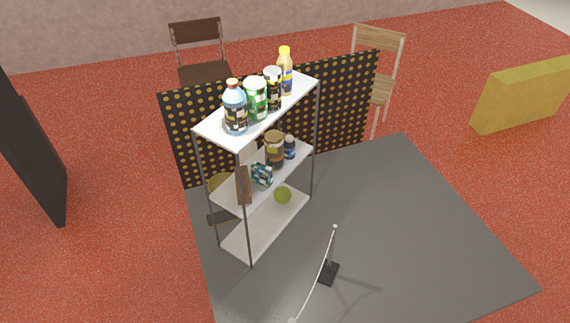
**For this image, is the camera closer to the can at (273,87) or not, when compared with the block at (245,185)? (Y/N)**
Y.

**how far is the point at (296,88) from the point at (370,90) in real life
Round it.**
Straight line: 4 feet.

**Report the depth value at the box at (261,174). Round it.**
Looks like 4 feet.

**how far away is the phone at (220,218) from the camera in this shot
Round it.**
Depth: 5 feet.

